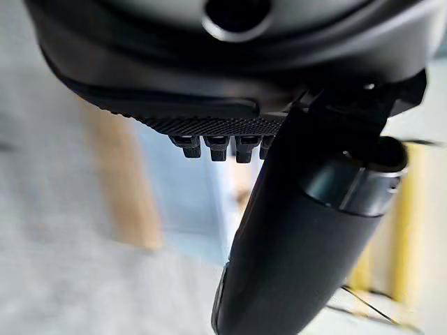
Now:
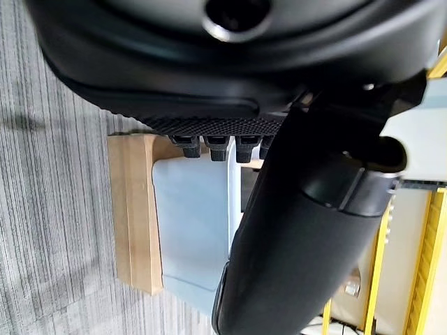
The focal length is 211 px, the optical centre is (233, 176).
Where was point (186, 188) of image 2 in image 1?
hidden
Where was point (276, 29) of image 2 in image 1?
on the gripper
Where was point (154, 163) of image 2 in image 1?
hidden
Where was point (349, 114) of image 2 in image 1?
on the gripper
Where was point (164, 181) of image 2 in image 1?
hidden
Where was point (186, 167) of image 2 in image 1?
hidden
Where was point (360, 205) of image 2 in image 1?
on the gripper
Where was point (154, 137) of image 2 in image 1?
hidden
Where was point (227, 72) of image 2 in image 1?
on the gripper
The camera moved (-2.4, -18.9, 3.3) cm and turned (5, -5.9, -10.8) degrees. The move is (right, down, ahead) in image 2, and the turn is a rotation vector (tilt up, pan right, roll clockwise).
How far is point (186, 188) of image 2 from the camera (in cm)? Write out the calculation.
Same point in image 1: hidden, so can't triangulate
Depth: about 53.5 cm
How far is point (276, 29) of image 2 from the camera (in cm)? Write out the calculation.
Same point in image 1: it moves with the camera, so can't triangulate
Depth: about 4.1 cm
